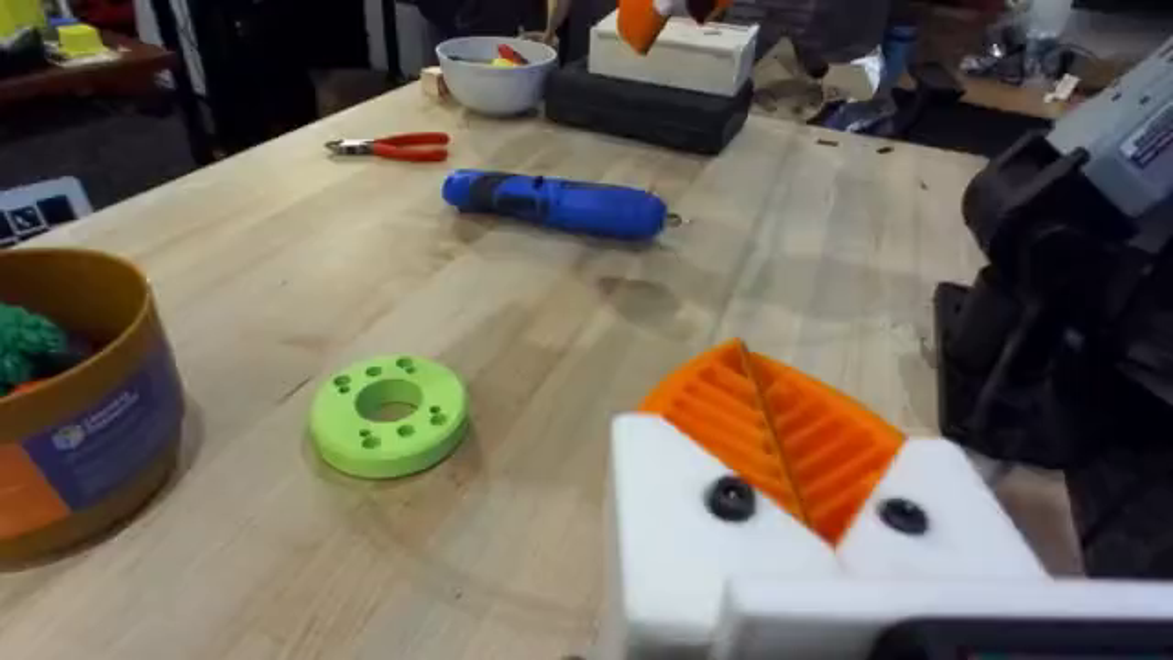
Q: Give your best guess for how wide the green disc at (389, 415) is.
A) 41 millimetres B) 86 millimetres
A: B
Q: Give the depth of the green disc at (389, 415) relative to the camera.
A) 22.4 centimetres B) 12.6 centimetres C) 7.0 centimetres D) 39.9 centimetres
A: D
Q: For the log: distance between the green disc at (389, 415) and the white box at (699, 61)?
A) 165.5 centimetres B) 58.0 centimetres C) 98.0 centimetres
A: B
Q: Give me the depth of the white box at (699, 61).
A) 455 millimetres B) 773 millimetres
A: B
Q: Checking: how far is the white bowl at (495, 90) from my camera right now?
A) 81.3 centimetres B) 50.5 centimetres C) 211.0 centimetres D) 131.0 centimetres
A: A
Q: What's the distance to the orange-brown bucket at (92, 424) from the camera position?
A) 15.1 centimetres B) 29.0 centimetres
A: B
